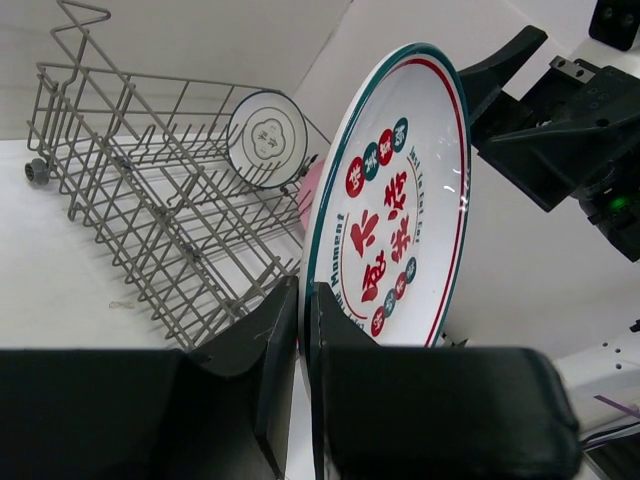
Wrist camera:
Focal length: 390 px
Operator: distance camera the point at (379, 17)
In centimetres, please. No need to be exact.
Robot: It's 85 cm away.
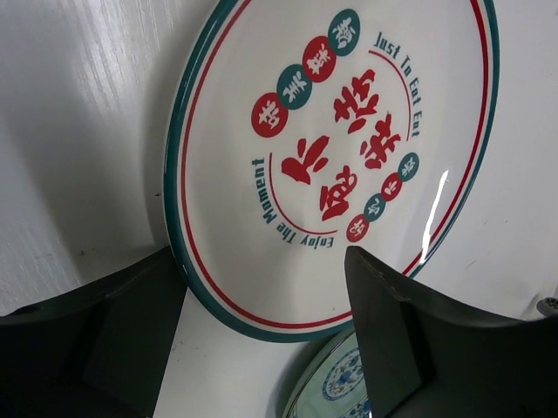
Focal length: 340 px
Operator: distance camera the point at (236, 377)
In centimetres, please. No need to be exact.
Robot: It's 20 cm away.
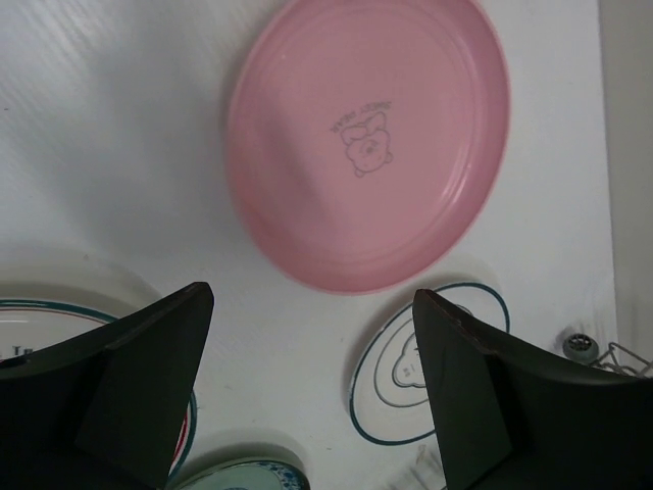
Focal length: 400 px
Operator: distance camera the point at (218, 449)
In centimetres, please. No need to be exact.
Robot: It's 32 cm away.
